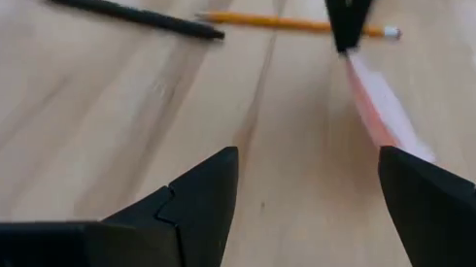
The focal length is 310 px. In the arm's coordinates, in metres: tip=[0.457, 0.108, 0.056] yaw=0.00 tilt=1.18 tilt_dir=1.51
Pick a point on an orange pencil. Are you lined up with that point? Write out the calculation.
Orange pencil: at (289, 23)
Spot straight below the gripper: (280, 234)
Error right in the picture ~ 0.008 m
Error up in the picture ~ 0.182 m
Picture right, in the arm's axes = (cos(yaw), sin(yaw)) = (cos(0.00), sin(0.00)) = (1.000, 0.000)
Picture up, in the arm's axes = (-sin(yaw), cos(yaw)) = (0.000, 1.000)
Move = error right * picture right + error up * picture up = 0.008 * (1.000, 0.000) + 0.182 * (0.000, 1.000) = (0.008, 0.182) m
Goal = tip + move = (0.457, 0.108) + (0.008, 0.182) = (0.465, 0.290) m
Distance to move = sqrt(0.008**2 + 0.182**2) = 0.182 m
Lined up (within 0.02 m)? 0.182 >= 0.02, so no
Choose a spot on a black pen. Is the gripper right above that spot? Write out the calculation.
Black pen: at (131, 12)
Spot straight below the gripper: (280, 234)
Error right in the picture ~ -0.116 m
Error up in the picture ~ 0.154 m
Picture right, in the arm's axes = (cos(yaw), sin(yaw)) = (cos(0.00), sin(0.00)) = (1.000, 0.000)
Picture up, in the arm's axes = (-sin(yaw), cos(yaw)) = (0.000, 1.000)
Move = error right * picture right + error up * picture up = -0.116 * (1.000, 0.000) + 0.154 * (0.000, 1.000) = (-0.116, 0.154) m
Goal = tip + move = (0.457, 0.108) + (-0.116, 0.154) = (0.341, 0.262) m
Distance to move = sqrt((-0.116)**2 + 0.154**2) = 0.193 m
Lined up (within 0.02 m)? 0.193 >= 0.02, so no
